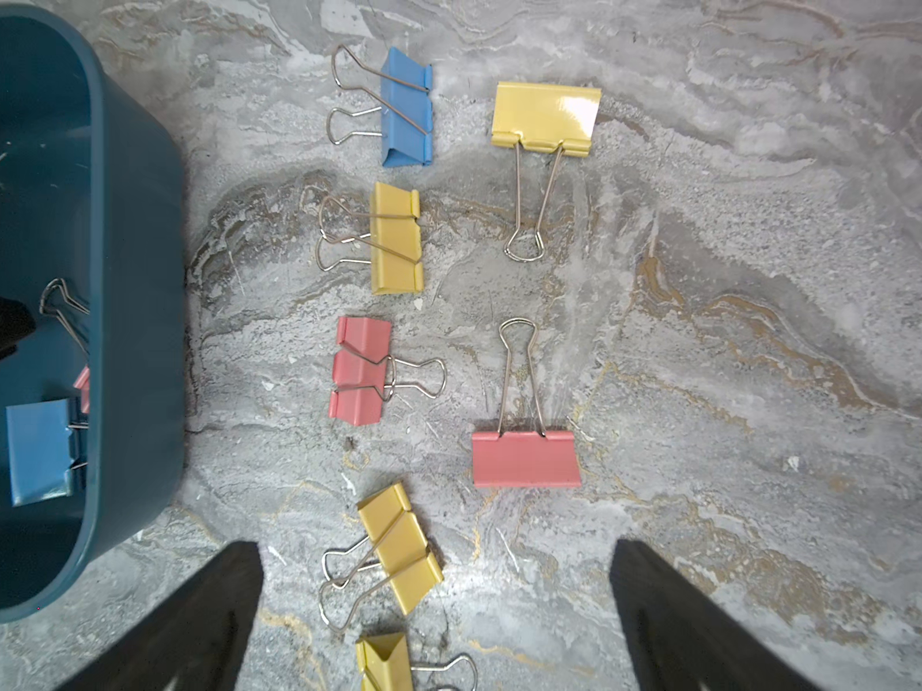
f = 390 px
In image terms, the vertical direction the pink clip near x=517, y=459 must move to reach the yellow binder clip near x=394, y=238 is up.
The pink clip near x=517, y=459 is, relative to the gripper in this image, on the right.
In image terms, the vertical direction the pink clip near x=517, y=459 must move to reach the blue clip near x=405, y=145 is up.
